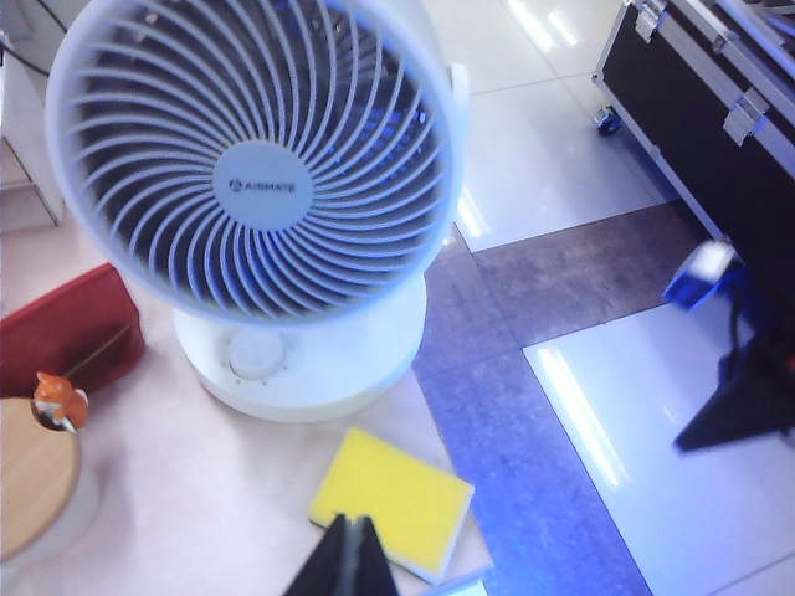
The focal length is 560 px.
What left-right and up-down translation of the end effector aligns it with the white fan at column 255, row 154, leaving depth alone?

6.2 centimeters to the left / 1.3 centimeters up

Does the end effector have to travel left to line up with the red pouch at column 78, row 334?

Yes

How far ahead of your fingertips is the white fan at column 255, row 154, counting only the way the gripper faces?

About 19.0 centimeters

